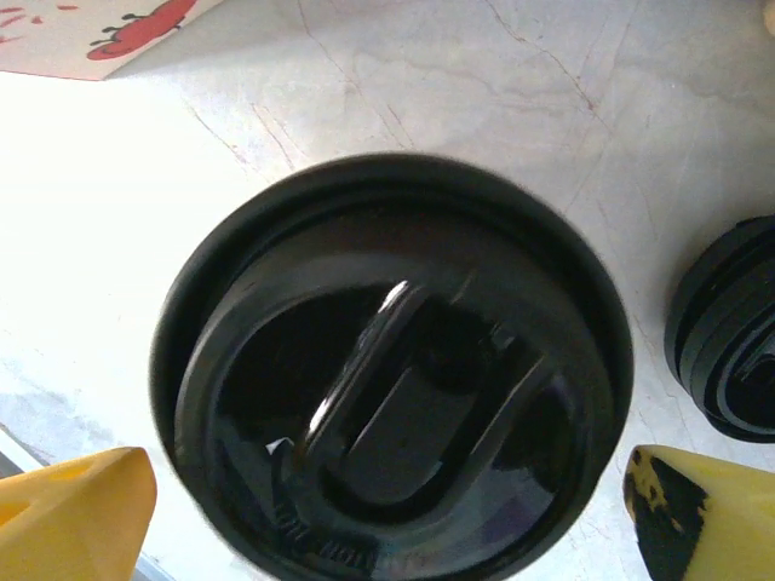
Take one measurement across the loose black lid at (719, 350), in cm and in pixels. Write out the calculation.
Physical size ~ 7.5 cm
Edges: (719, 236), (719, 431)
Apparent size = 431 - 236 = 195 px
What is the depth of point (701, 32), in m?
0.169
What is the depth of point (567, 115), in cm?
17.6
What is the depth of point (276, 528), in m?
0.092
